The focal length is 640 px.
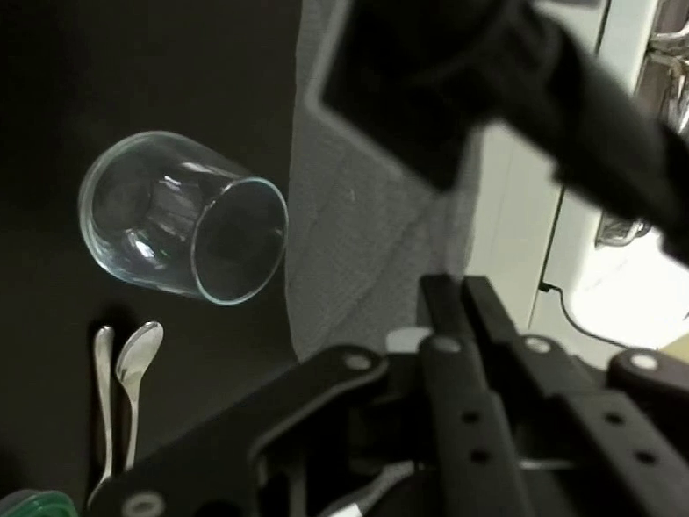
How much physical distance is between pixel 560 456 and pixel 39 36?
1.051 feet

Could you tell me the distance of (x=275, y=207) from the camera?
13.85 inches

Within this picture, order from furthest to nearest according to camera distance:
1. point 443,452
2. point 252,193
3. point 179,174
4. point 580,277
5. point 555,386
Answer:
point 580,277, point 179,174, point 252,193, point 555,386, point 443,452

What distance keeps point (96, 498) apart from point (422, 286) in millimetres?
94

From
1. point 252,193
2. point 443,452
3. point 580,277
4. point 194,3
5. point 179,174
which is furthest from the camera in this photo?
point 580,277

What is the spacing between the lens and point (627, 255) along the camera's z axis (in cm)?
70.8

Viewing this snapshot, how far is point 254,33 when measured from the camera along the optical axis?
1.428 feet

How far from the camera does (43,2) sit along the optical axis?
12.44 inches

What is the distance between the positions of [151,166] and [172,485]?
302 mm

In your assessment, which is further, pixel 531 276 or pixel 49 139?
pixel 531 276

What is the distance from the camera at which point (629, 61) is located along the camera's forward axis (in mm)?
612

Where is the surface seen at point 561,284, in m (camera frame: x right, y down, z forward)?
(0.227, 0.027, 0.679)

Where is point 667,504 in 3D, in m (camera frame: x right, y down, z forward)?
(0.038, 0.029, 0.078)

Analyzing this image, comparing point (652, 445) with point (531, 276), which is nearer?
point (652, 445)

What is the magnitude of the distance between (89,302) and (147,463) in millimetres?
326

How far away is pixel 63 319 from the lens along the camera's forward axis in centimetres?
38.3

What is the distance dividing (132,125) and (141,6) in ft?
0.22

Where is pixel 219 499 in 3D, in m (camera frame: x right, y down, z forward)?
(-0.017, 0.032, 0.087)

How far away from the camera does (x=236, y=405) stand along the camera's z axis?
4.18 inches

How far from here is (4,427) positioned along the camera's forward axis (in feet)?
1.23

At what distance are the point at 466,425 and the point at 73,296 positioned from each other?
0.34m

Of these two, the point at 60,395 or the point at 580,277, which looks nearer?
the point at 60,395

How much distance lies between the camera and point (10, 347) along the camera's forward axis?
14.19 inches
